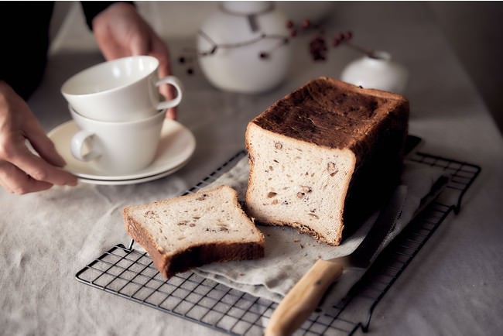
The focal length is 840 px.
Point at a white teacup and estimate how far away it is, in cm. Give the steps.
Position in the image: (120, 90)
Edge pixels: (63, 94), (180, 85)
Span in the image = √((180 − 63)² + (94 − 85)²) = 117 px
Actual span ≈ 12.7 cm
Distance from the camera = focal length × actual span ÷ span in the image = 840 × 12.7 ÷ 117 = 91.2 cm
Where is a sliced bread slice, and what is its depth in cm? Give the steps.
Position in the image: (194, 231)
Edge pixels: (126, 229), (262, 234)
Span in the image = √((262 − 126)² + (234 − 229)²) = 136 px
Actual span ≈ 12.9 cm
Distance from the camera = focal length × actual span ÷ span in the image = 840 × 12.9 ÷ 136 = 79.7 cm
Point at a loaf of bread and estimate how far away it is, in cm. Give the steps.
Position in the image: (325, 156)
Edge pixels: (251, 215), (401, 96)
Span in the image = √((401 − 251)² + (215 − 96)²) = 191 px
Actual span ≈ 18.6 cm
Distance from the camera = focal length × actual span ÷ span in the image = 840 × 18.6 ÷ 191 = 81.8 cm
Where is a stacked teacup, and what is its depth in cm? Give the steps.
Position in the image: (118, 113)
Edge pixels: (101, 170), (135, 56)
Span in the image = √((135 − 101)² + (170 − 56)²) = 119 px
Actual span ≈ 12.9 cm
Distance from the camera = focal length × actual span ÷ span in the image = 840 × 12.9 ÷ 119 = 91.1 cm
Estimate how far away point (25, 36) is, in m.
1.079
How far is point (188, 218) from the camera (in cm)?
80.8
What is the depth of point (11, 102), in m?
0.867
